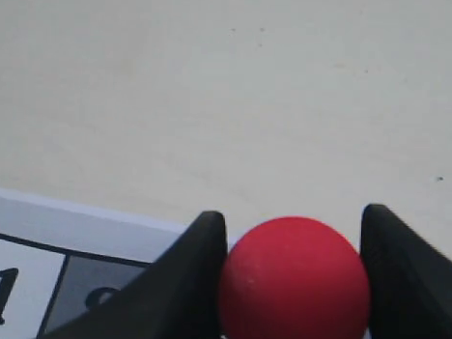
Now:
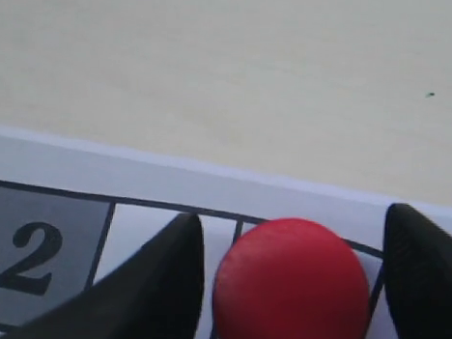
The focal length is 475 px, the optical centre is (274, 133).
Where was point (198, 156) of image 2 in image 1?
[237, 231]
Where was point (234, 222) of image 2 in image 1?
hidden
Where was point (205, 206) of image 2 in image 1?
hidden
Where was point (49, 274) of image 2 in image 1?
hidden
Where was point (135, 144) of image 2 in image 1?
[184, 219]
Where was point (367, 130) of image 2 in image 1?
hidden
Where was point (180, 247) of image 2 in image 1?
on the gripper
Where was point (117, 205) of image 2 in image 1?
hidden
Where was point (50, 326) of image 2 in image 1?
on the gripper
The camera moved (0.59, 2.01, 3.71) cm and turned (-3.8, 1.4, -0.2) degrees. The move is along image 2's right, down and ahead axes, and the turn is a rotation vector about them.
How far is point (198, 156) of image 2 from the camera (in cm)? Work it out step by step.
Same point in image 1: (237, 231)
Lens distortion: small
Without the rotation = (237, 231) rotated by (3.8, -1.4, 0.2) degrees = (225, 199)
Parallax in y = 199 − 156 = 43 px
Pixels from centre = 199 − 133 = 66 px
Depth = (focal length × move down − pixels from centre × move ahead) ÷ parallax = (475 × 2.01 − 66 × 3.71) ÷ 43 = (954.75 − 244.86) ÷ 43 = 709.89 ÷ 43 = 16.5 cm
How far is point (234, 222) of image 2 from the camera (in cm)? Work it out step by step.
Same point in image 1: hidden, so can't triangulate
Depth by eye ≈ 16.3 cm
